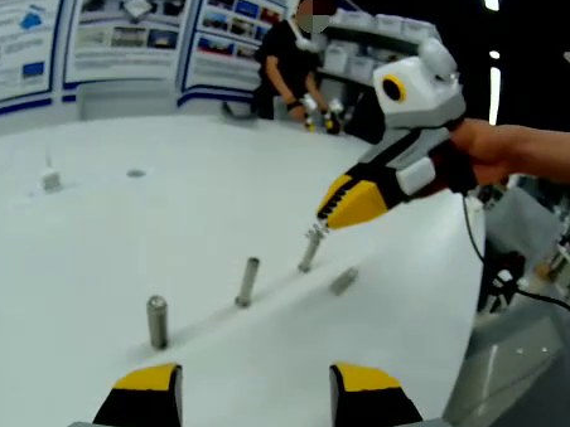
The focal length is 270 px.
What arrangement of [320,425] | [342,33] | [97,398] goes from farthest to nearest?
[342,33], [320,425], [97,398]

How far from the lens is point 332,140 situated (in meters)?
1.355

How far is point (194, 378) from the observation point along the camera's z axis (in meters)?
0.174

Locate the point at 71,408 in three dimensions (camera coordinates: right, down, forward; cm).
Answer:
(-15.2, 14.0, 10.7)

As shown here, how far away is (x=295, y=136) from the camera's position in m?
1.140

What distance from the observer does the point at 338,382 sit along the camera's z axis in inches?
3.40

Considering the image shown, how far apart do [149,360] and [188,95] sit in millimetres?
2370

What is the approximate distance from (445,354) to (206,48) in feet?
8.170

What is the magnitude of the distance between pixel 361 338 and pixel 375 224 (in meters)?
0.317

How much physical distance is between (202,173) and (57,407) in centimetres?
48.1

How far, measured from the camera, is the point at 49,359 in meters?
0.129

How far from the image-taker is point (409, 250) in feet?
1.598

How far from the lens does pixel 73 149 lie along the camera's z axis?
19.63 inches

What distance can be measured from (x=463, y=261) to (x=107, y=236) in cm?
70.5

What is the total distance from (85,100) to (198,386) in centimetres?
102.3

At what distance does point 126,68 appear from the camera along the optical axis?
1.568 m

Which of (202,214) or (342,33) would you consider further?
(342,33)

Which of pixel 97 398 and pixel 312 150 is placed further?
pixel 312 150

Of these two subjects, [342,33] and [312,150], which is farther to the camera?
[342,33]

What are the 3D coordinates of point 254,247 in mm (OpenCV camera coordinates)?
(-41, 45, 354)

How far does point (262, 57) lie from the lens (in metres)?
1.317

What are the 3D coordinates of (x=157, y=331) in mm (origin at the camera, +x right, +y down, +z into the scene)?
(-97, 90, 173)

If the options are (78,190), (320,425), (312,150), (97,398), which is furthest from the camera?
(312,150)
